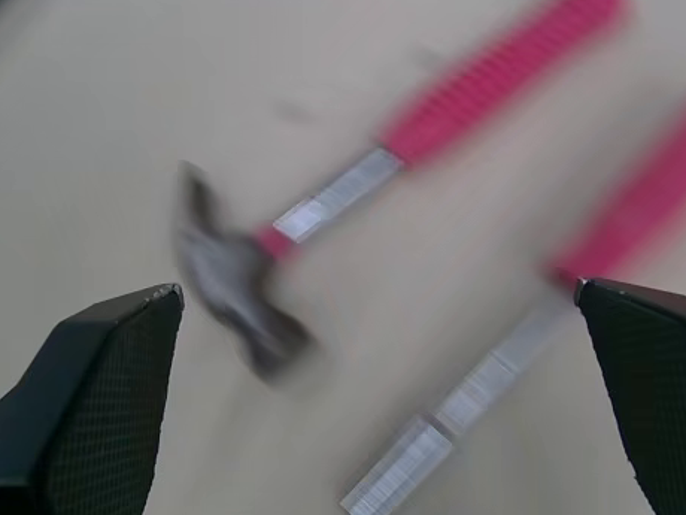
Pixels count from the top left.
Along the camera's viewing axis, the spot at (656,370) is 81 millimeters out.
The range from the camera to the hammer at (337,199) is 199 millimeters.
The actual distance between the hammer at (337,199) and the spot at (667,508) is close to 139 millimeters.
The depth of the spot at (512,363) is 174 millimeters.
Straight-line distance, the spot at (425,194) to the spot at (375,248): 26 millimeters.
